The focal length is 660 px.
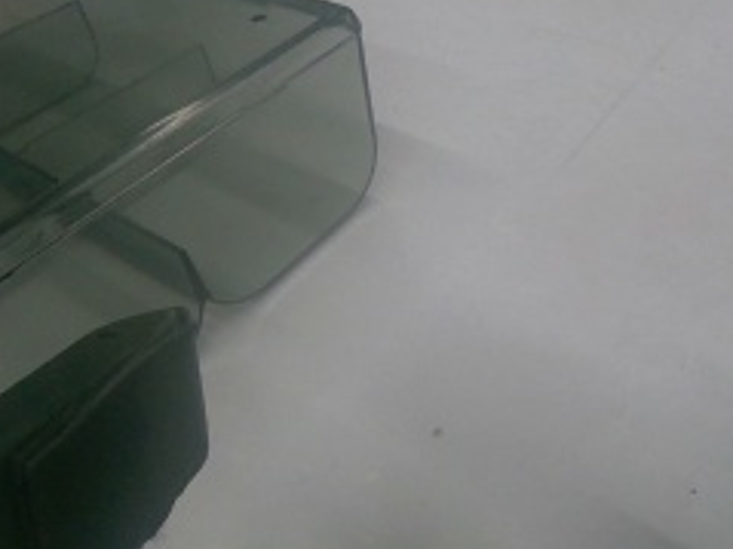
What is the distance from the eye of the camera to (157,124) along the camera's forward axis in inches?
4.96

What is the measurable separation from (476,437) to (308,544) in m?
0.037

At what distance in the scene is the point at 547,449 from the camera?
0.124 metres

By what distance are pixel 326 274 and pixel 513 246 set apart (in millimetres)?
47

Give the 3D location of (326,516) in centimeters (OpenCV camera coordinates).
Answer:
(-0.7, 4.5, 12.2)

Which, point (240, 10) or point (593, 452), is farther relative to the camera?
point (240, 10)

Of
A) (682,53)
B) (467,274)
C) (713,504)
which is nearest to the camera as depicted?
(713,504)

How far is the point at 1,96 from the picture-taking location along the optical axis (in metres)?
0.222

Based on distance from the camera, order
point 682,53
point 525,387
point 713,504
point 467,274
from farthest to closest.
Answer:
1. point 682,53
2. point 467,274
3. point 525,387
4. point 713,504

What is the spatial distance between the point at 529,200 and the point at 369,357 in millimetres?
63

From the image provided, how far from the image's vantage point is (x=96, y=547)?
0.065 m

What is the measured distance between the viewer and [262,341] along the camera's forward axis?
15.3 centimetres

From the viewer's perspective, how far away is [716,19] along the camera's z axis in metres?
0.226

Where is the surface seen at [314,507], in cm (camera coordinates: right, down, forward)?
(-0.9, 4.4, 12.4)

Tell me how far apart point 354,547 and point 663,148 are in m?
0.137

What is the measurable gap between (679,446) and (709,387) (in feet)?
0.053

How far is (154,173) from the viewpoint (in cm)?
12.6

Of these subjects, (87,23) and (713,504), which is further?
(87,23)

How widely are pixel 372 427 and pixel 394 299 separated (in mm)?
34

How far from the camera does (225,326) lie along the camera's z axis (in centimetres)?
15.8

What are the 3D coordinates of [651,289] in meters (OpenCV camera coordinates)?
(0.067, 0.003, 0.147)

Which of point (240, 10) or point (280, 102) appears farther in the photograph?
point (240, 10)

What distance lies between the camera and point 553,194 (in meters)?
0.173
